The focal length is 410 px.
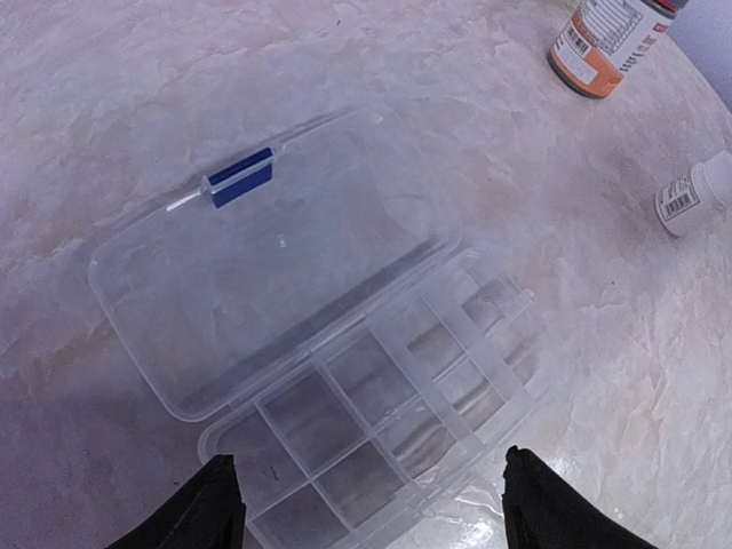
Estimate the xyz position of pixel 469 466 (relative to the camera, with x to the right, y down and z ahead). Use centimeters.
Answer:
(4.0, 7.4, 14.2)

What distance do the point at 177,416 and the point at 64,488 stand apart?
61 millimetres

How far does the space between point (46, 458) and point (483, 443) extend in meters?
0.175

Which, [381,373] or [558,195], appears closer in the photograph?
[381,373]

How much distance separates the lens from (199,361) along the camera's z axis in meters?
0.138

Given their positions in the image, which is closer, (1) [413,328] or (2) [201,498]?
(2) [201,498]

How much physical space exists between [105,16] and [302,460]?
28.1 cm

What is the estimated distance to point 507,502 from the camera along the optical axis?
0.299ft

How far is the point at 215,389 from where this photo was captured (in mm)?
136

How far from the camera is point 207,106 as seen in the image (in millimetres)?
173

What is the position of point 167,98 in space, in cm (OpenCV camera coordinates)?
(-9.9, -8.8, 17.2)

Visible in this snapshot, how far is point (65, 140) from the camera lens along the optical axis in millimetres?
155

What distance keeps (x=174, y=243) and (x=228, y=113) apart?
0.069 meters

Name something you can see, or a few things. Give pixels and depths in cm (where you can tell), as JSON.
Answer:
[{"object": "lid", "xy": [263, 275], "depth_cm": 15.3}, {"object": "clear pill box", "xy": [503, 343]}, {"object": "white bottle", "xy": [692, 197], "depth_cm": 17.7}]

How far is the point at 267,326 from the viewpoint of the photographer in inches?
5.78

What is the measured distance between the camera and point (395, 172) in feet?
0.586

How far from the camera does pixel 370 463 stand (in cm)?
13.7

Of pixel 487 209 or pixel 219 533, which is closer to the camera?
pixel 219 533
